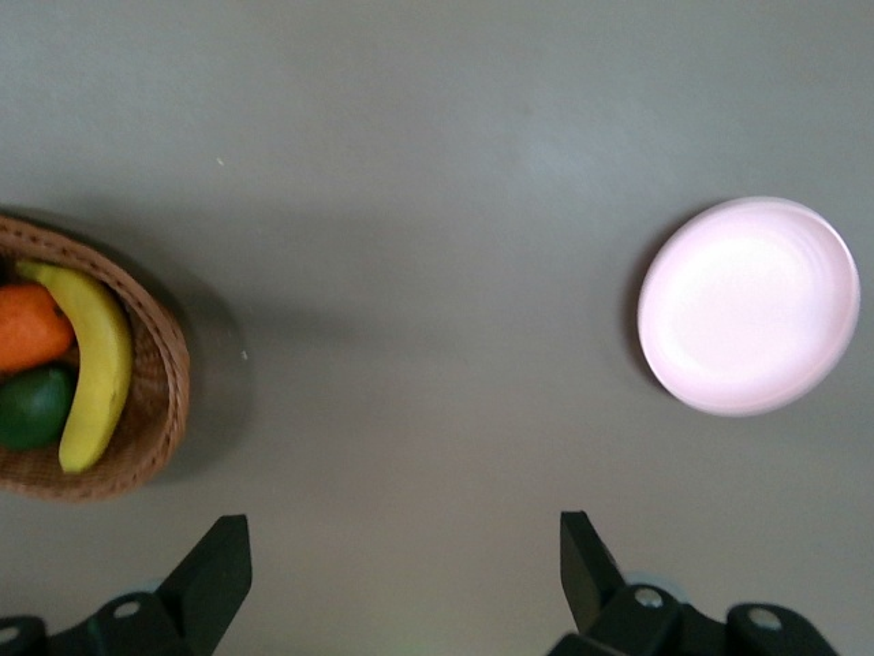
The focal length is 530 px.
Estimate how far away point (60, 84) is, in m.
0.446
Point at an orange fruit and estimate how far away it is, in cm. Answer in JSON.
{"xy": [37, 335], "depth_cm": 43.7}
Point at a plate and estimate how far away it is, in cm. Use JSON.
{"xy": [747, 310], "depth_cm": 49.0}
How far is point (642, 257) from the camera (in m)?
0.485
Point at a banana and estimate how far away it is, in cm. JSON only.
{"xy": [101, 328], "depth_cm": 44.4}
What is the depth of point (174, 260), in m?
0.485
